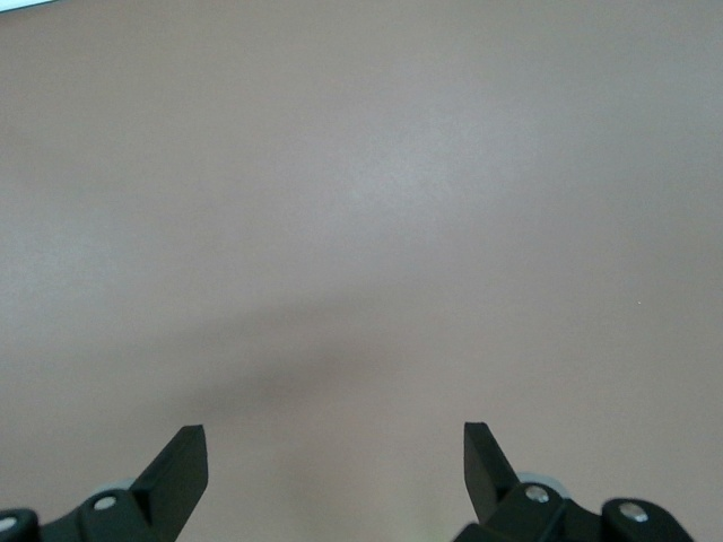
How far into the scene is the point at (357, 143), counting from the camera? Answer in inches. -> About 24.0 in.
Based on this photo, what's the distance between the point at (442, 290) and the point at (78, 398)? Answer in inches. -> About 21.9 in, straight-line.
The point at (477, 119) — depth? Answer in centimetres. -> I'd estimate 60.6 cm.
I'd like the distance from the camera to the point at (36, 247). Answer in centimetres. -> 62.1 cm.
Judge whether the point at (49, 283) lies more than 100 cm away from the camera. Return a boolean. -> false
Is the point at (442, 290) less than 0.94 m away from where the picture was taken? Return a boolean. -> true
